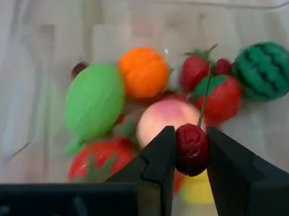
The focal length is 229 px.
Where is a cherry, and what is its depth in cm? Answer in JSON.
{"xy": [192, 148], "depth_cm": 9.1}
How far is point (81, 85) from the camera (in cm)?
19.3
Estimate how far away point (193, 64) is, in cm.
23.2
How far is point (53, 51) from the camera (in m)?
0.248
